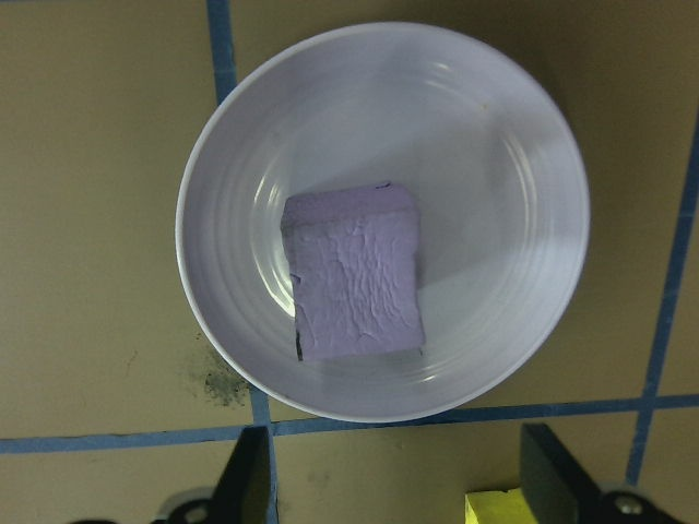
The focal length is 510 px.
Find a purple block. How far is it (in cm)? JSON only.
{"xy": [351, 239], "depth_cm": 20.4}
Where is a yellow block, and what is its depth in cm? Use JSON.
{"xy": [486, 507], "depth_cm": 32.1}
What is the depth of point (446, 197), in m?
0.262
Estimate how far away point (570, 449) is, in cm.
32.7
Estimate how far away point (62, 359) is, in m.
0.282
